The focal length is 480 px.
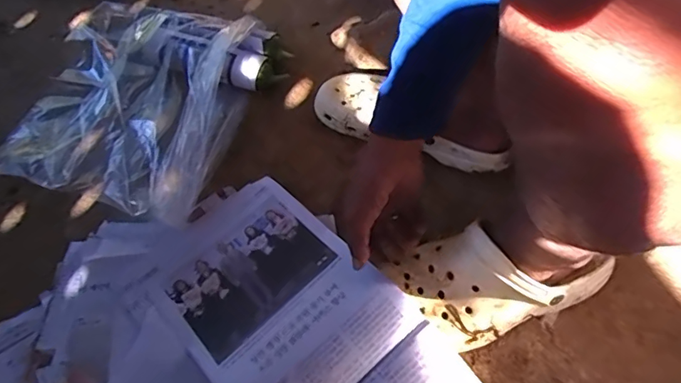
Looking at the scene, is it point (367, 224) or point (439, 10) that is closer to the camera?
point (439, 10)

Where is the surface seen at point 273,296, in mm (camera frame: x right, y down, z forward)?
(-75, 114, 527)

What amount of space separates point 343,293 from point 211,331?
0.147 metres

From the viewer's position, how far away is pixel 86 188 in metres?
0.610

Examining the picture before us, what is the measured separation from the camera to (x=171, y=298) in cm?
53.5

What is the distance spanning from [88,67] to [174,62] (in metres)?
0.164

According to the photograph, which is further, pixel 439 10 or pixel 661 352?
pixel 661 352

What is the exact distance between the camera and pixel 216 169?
0.626 m

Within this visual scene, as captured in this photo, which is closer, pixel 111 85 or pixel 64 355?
pixel 64 355

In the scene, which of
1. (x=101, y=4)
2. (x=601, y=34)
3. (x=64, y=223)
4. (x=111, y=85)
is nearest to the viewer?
(x=601, y=34)

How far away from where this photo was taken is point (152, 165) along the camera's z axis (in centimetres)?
60.6

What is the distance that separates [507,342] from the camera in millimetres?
527

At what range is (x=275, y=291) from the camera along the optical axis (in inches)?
20.87

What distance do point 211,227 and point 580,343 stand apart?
1.389 ft

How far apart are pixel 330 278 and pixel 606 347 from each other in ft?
0.956

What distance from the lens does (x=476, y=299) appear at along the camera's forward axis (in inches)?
19.78

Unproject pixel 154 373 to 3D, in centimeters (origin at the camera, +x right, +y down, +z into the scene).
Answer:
(-19.3, 18.7, 49.5)

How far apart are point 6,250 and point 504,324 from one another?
1.929ft

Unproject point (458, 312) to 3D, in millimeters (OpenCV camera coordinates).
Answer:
(117, 122, 503)

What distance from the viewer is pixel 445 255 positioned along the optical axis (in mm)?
510

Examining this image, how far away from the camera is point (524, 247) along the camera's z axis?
0.474m

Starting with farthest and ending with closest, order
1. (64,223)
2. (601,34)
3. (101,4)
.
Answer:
(101,4) > (64,223) > (601,34)

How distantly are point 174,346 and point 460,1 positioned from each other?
0.435m
